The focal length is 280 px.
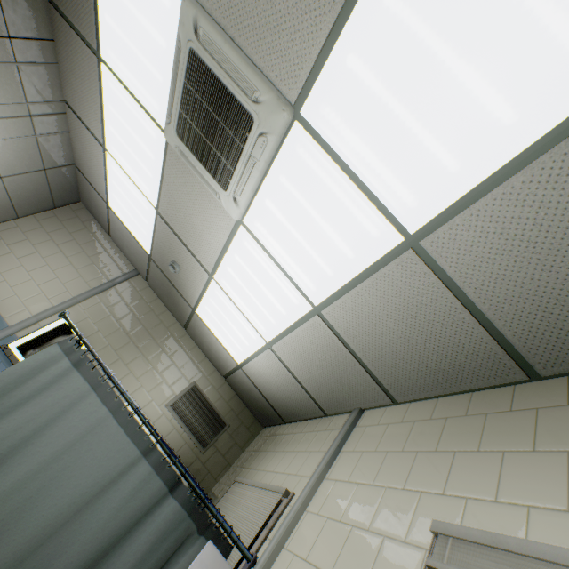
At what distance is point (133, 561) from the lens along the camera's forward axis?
48.7 inches

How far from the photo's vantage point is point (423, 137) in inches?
51.8

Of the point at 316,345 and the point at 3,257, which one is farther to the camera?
the point at 3,257

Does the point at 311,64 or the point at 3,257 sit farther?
the point at 3,257

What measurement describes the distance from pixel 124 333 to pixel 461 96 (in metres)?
4.57

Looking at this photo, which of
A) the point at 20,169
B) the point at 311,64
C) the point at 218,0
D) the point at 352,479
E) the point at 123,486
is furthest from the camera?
the point at 20,169

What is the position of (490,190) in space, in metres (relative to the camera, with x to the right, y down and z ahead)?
(0.92, -0.42, 1.27)

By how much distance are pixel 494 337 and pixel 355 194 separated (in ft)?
3.63

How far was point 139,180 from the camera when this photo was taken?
3.20m

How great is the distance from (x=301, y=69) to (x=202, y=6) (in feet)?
2.70

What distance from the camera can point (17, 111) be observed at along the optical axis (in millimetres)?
3195

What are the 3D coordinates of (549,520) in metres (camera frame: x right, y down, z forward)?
(0.93, 0.83, 1.00)

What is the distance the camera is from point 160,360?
4.24 m

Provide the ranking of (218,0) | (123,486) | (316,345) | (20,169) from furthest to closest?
(20,169), (316,345), (218,0), (123,486)

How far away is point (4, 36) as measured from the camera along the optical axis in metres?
2.66

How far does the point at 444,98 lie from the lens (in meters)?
1.21

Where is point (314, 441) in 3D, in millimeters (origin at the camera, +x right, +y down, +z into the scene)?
(295, 1555, 2818)

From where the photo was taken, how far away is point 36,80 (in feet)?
10.1

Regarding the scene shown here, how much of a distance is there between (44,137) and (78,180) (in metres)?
0.87

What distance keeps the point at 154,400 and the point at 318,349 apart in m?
2.73

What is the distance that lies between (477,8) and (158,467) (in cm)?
237

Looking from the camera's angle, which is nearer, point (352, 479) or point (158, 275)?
point (352, 479)

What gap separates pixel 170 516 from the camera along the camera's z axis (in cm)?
137
